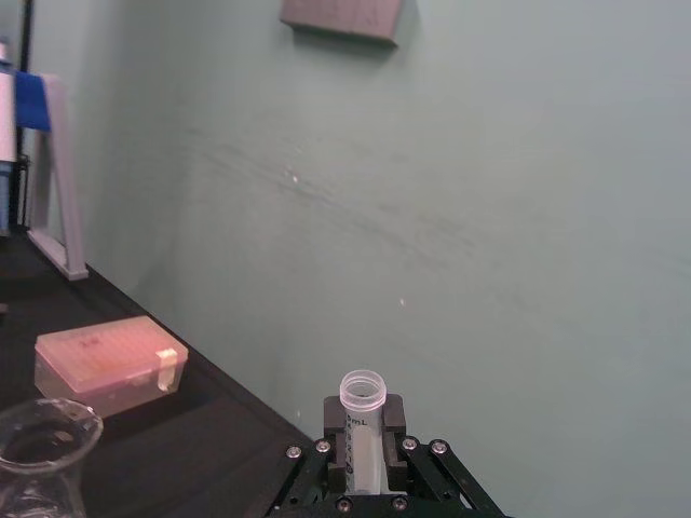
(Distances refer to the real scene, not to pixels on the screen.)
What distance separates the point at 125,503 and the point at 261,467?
4.71 inches

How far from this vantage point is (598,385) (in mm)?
619

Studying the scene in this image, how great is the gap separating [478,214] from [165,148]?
2.567ft

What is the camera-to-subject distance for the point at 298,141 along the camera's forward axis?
2.812ft

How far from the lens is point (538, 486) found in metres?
0.686

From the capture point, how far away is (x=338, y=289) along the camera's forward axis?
0.844 m

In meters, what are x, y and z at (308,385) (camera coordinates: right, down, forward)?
(-0.077, 0.270, 0.910)

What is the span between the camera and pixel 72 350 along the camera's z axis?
1.307ft

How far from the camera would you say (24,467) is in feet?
0.593

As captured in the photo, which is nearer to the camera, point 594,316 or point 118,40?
point 594,316

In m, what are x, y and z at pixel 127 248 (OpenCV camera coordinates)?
(-0.601, -0.031, 1.176)

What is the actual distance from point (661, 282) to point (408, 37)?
54.3 centimetres

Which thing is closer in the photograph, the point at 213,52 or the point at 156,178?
the point at 213,52

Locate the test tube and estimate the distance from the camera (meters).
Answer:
[362,426], 0.148 meters

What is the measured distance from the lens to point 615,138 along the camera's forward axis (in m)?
0.580

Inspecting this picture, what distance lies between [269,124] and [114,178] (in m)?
0.562

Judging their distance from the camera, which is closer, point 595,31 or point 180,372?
point 180,372

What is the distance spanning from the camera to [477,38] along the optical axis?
26.31 inches
